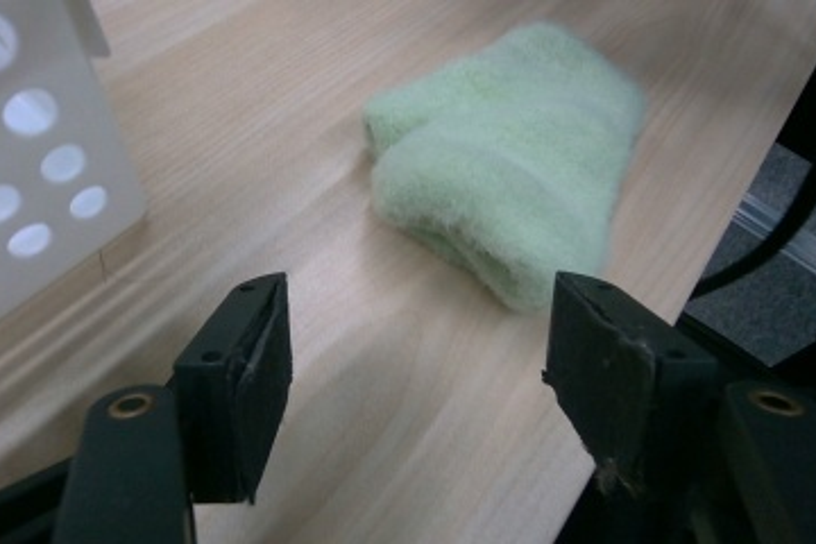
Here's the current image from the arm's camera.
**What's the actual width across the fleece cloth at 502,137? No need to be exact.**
~7 cm

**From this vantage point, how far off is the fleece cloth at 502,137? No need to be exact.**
~14 cm

